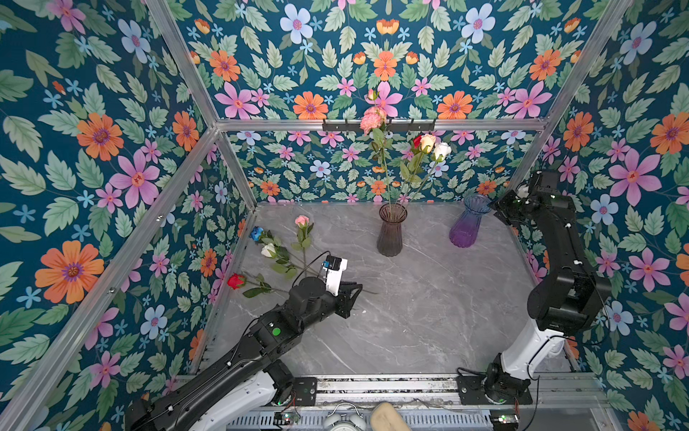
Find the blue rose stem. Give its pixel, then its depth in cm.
(257, 234), 105.9 cm
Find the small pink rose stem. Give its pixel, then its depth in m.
(303, 242), 1.066 m
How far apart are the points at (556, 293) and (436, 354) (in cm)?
44.9
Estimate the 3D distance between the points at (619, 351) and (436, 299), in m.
0.495
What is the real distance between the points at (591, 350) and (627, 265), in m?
0.292
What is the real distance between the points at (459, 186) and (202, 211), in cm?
103.7
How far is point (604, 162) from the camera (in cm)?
74.4
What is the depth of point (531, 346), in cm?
57.0
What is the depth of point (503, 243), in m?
1.086
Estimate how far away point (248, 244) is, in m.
1.094
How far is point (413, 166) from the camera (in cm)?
85.8
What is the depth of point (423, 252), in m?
1.056
